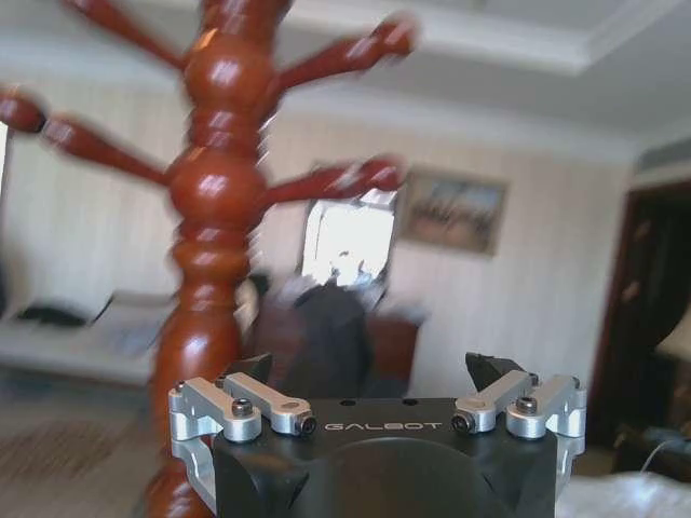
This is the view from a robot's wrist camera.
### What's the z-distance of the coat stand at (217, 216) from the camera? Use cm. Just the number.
33

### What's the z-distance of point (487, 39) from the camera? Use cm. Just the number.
237

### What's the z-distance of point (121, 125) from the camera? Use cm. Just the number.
337

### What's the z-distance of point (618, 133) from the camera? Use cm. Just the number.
335

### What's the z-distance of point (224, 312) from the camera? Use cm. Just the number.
35

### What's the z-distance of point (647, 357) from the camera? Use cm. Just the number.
330

